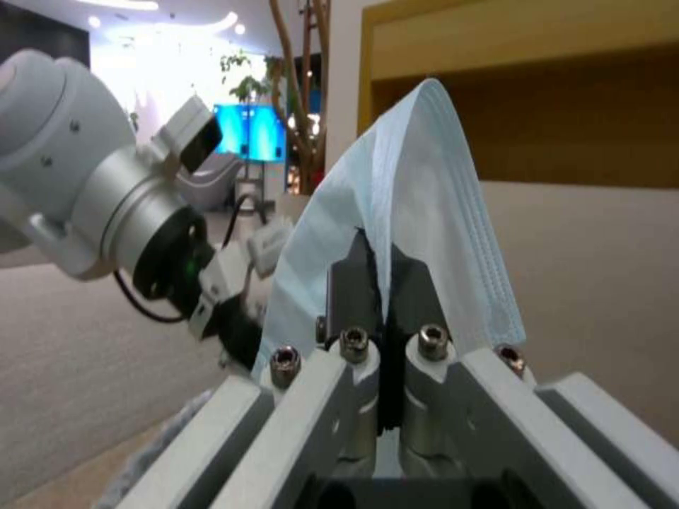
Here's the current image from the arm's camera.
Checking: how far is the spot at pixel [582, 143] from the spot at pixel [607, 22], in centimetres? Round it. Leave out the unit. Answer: 36
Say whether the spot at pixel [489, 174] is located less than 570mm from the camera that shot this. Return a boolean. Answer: false
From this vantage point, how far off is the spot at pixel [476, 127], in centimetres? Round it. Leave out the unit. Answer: 85
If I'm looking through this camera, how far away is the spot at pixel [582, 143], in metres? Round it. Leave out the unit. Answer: 0.73
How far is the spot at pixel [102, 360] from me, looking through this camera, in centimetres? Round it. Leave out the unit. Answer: 125
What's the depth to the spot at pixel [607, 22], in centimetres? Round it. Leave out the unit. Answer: 43
